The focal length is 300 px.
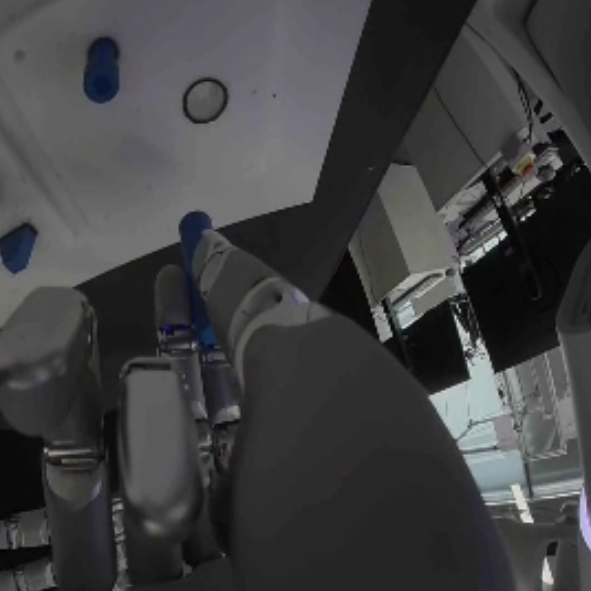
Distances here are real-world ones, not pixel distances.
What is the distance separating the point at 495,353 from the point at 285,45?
114.8 cm

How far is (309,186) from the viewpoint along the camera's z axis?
0.239 meters

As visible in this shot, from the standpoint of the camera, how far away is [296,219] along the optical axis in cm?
27.5

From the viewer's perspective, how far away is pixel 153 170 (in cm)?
15.4

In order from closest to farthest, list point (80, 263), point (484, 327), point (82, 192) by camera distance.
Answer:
point (82, 192), point (80, 263), point (484, 327)

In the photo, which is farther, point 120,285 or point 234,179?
point 120,285

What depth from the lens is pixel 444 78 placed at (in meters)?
0.882

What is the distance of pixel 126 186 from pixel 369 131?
16.7 centimetres

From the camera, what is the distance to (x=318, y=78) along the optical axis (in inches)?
6.15

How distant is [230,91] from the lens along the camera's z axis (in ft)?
0.449

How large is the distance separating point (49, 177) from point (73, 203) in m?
0.023

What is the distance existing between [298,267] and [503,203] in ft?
2.926

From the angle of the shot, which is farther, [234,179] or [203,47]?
[234,179]

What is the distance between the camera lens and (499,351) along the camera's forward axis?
3.104 ft

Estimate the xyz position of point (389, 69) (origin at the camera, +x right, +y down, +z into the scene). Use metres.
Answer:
(0.058, -0.116, 0.168)

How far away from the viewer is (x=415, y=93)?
194 millimetres

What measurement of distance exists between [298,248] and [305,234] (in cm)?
2.2

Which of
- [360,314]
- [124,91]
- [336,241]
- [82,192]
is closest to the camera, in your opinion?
[124,91]

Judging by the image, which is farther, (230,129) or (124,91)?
(230,129)

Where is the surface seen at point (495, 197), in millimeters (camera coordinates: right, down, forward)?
(675, -297, 891)

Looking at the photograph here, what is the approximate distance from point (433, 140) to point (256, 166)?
1.022 metres

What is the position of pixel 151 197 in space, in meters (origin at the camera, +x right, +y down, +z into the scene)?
(-0.087, -0.052, 0.170)

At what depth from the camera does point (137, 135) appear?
131mm
